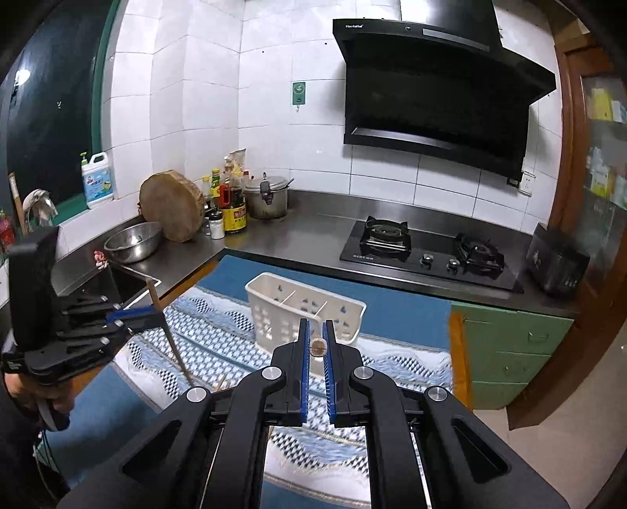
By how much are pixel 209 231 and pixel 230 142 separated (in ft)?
1.808

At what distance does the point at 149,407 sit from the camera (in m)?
0.304

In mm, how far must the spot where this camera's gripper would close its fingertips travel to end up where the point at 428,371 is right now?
384

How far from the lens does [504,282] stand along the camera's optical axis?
0.716m

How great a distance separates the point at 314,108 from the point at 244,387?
126.1cm

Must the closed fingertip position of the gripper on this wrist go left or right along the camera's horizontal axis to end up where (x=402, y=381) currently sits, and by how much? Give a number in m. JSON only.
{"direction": "right", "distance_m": 0.163}

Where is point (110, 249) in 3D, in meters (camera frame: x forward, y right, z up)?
(0.686, -0.779, 0.065)

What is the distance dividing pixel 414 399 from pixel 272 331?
36.0 centimetres

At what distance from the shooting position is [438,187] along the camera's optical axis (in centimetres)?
101.9

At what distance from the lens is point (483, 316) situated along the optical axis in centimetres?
68.2

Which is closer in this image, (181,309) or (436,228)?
(181,309)

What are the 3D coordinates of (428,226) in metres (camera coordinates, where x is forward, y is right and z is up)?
(1.100, 0.584, 0.204)

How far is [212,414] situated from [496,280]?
3.287 feet

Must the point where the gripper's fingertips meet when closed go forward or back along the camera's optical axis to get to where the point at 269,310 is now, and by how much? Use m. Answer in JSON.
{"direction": "forward", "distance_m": 0.253}

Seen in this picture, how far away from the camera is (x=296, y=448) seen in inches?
11.18

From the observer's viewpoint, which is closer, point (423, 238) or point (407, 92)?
point (407, 92)

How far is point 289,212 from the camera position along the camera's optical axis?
1.263 metres

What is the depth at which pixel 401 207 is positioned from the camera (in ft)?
3.635

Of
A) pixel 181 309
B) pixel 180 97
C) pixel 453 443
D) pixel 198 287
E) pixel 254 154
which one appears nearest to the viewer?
pixel 453 443

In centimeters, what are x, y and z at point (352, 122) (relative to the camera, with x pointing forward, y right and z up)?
(95.9, 18.3, 66.4)

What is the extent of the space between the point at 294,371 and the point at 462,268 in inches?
36.74

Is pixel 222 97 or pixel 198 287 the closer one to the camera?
pixel 198 287

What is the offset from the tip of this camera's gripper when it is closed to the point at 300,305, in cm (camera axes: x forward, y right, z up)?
(29.8, -2.3, -3.4)

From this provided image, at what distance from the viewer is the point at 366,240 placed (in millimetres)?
959

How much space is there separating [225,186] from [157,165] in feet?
1.434

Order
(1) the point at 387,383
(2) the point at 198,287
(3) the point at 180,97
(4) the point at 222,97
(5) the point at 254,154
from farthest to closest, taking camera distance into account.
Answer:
(5) the point at 254,154
(4) the point at 222,97
(3) the point at 180,97
(2) the point at 198,287
(1) the point at 387,383

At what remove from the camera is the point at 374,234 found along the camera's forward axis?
3.134ft
